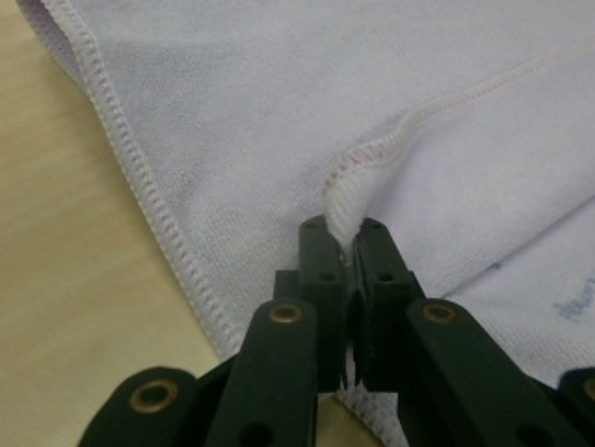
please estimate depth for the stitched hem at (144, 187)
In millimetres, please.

119 millimetres

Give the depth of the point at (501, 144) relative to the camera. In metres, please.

0.161 metres

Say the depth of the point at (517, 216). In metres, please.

0.133 metres

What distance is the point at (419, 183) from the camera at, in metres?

0.139 metres

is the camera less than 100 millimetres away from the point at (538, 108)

no

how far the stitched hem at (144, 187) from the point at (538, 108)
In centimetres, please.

16.4 centimetres

